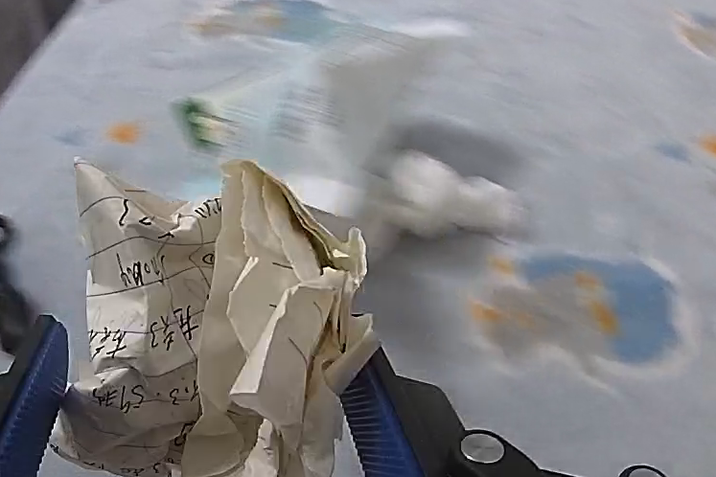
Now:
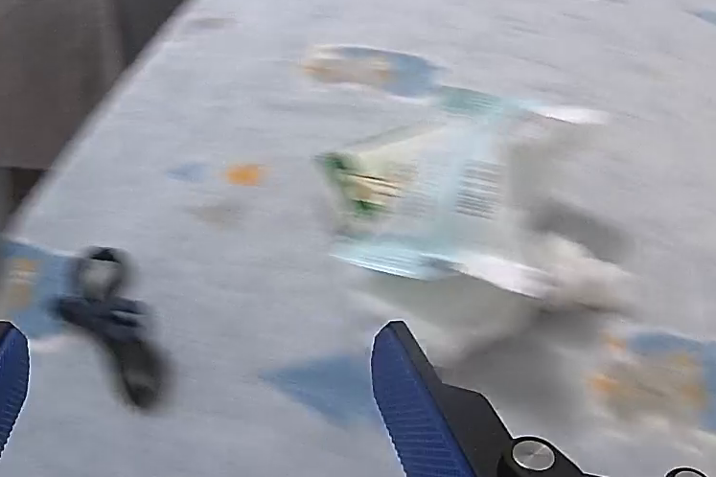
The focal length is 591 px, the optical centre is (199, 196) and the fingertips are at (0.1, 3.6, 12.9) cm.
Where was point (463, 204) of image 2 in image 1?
[281, 128]
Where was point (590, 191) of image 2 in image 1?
[477, 109]
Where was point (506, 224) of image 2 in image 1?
[324, 144]
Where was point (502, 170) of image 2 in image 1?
[321, 91]
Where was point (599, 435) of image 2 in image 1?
[483, 369]
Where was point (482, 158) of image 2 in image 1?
[299, 80]
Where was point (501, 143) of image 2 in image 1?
[319, 63]
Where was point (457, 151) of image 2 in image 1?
[284, 78]
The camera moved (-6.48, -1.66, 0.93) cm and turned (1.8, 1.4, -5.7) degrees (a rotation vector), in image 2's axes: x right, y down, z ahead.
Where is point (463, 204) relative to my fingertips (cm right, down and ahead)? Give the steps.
Same point in image 1: (281, 128)
Lens distortion: too large to triangulate
Depth by eye: about 18.4 cm
Right of the camera: about 8.8 cm
Down from the camera: about 0.3 cm
From the fingertips = (right, down, depth) - fingertips = (8.8, 0.3, 18.4) - (0.1, 3.6, 12.9) = (8.7, -3.3, 5.5) cm
Between the fingers? no
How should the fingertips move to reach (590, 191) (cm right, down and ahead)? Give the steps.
Same point in image 1: (477, 109)
Lens distortion: too large to triangulate
Depth by eye: about 24.4 cm
Right of the camera: about 19.2 cm
Down from the camera: about -0.2 cm
From the fingertips = (right, down, depth) - fingertips = (19.2, -0.2, 24.4) - (0.1, 3.6, 12.9) = (19.1, -3.8, 11.5) cm
Between the fingers? no
